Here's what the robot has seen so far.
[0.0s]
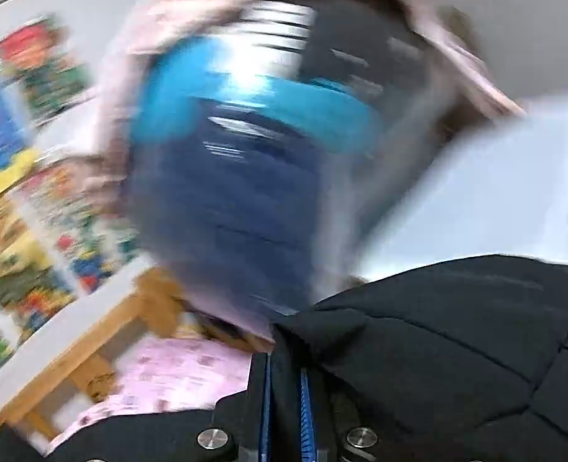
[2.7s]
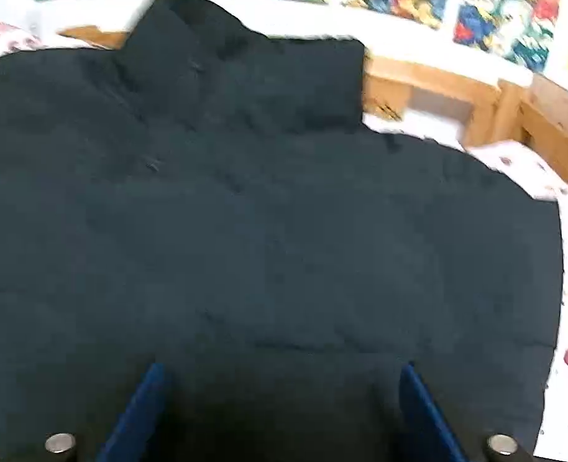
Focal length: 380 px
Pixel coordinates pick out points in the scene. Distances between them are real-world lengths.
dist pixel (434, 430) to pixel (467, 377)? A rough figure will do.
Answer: 3 inches
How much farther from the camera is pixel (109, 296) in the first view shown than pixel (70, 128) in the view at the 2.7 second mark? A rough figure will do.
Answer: 27 inches
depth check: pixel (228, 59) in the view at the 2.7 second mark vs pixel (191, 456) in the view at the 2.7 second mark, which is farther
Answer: Pixel (228, 59) in the view at the 2.7 second mark
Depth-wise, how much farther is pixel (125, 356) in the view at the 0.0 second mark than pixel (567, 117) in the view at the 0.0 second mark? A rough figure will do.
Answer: 19 inches
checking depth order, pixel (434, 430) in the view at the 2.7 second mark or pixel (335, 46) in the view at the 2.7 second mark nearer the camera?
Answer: Pixel (434, 430) in the view at the 2.7 second mark
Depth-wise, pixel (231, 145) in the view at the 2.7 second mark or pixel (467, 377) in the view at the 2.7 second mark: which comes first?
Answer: Pixel (467, 377) in the view at the 2.7 second mark
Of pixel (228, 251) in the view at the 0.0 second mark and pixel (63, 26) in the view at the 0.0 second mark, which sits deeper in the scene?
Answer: Pixel (63, 26) in the view at the 0.0 second mark
